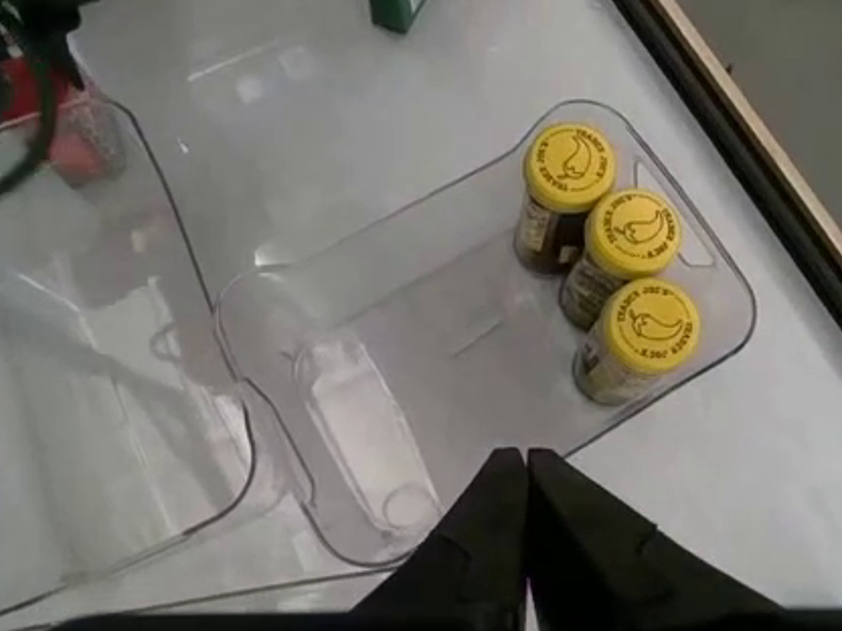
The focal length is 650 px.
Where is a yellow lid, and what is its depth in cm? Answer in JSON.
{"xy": [569, 162], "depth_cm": 35.5}
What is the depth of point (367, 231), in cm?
46.9
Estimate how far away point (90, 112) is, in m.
0.47
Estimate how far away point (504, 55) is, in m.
0.51
